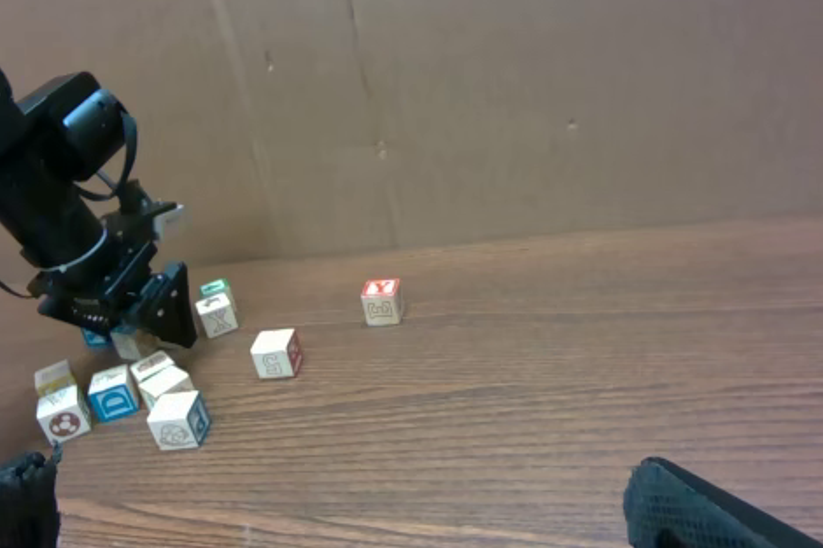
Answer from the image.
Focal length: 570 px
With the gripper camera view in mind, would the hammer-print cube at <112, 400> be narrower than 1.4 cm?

no

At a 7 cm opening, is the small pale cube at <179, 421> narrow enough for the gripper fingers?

yes

